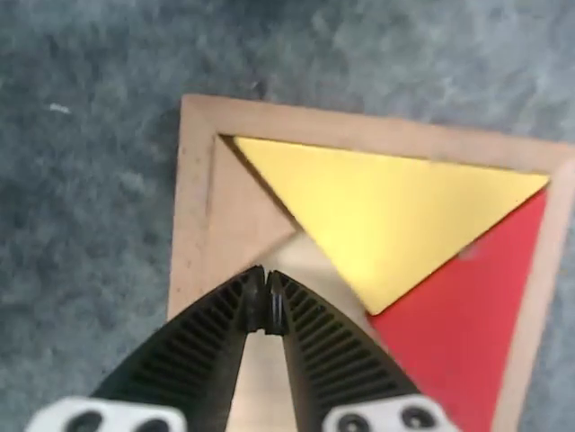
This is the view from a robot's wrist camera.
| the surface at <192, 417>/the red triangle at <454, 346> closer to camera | the surface at <192, 417> |
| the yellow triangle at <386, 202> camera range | 12.7 cm |
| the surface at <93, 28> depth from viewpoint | 11.1 cm |
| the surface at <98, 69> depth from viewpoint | 11.3 cm |
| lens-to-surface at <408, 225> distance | 12.9 cm |
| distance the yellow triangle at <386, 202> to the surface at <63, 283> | 10.2 cm |
